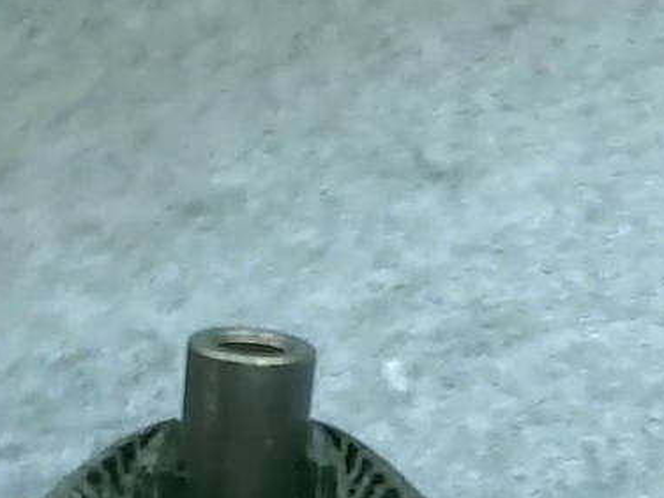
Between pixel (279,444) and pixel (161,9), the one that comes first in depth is pixel (279,444).
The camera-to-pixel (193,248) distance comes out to 0.232 meters.
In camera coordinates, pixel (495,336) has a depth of 0.213 meters.
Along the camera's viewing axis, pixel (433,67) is 0.250 meters out.
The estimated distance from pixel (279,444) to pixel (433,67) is 0.172 meters.
